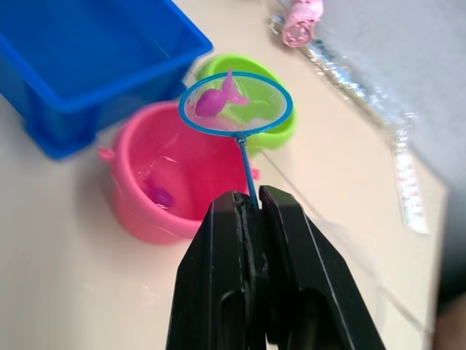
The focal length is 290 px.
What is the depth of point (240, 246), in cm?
6.4
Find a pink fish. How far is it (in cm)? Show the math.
Position in the image: (212, 101)
Opposite edges: (195, 114), (237, 88)
Size in pixels = √((237 - 195)² + (114 - 88)²) = 49 px
True size ≈ 3.5 cm
Depth = focal length · true size / size in pixels = 290 · 3.5 / 49 = 20.7 cm
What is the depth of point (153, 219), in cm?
20.9
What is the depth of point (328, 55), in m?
0.613
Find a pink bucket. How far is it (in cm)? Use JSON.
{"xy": [175, 153], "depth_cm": 28.7}
